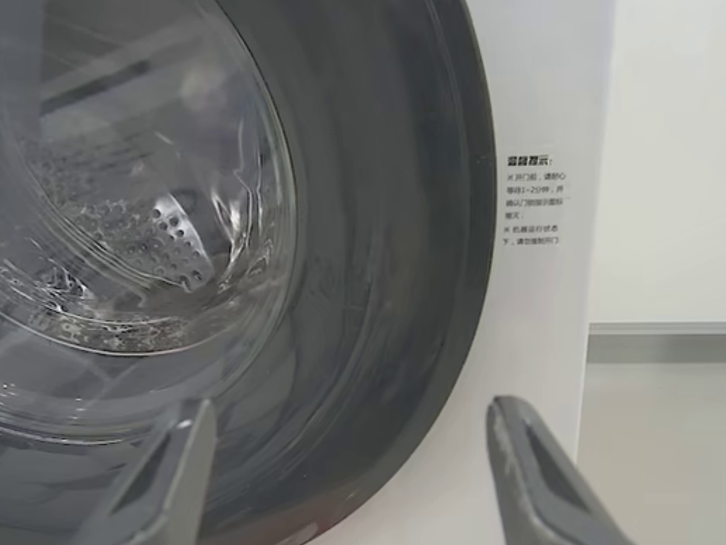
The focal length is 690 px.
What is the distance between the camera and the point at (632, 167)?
38.3in
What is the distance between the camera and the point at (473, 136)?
12.9in
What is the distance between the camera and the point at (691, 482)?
33.0in
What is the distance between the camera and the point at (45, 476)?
16.8in
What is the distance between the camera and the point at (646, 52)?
36.4in
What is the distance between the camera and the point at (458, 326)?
14.1in
